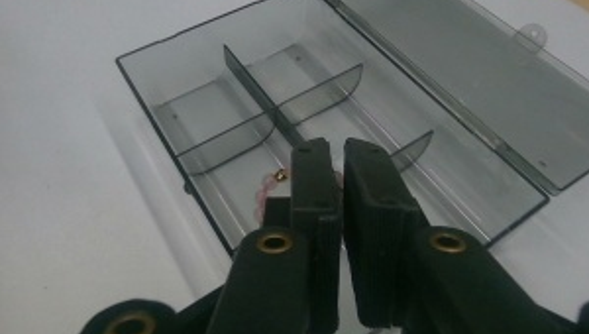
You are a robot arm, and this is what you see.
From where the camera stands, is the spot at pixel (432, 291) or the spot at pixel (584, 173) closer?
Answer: the spot at pixel (432, 291)
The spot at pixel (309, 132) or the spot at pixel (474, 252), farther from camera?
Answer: the spot at pixel (309, 132)
